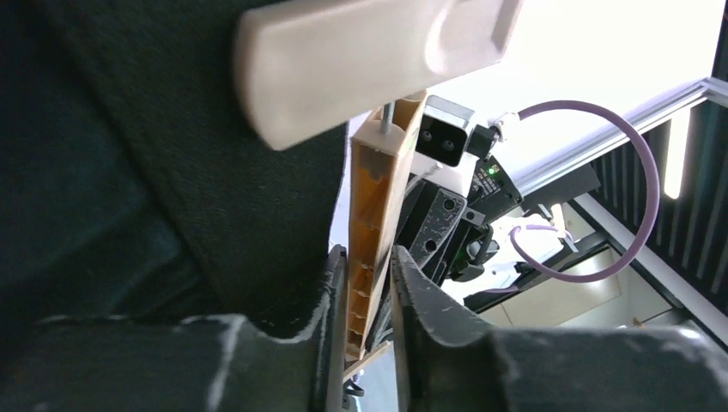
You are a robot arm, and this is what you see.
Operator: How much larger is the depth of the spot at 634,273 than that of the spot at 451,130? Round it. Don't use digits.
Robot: Two hundred ninety-five centimetres.
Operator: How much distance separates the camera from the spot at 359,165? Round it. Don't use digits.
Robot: Eleven centimetres.
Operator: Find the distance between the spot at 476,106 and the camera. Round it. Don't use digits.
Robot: Seventy-three centimetres.
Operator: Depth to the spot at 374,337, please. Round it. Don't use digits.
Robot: Twenty-three centimetres.
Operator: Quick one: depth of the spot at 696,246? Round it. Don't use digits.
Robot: Two hundred eighty-one centimetres.
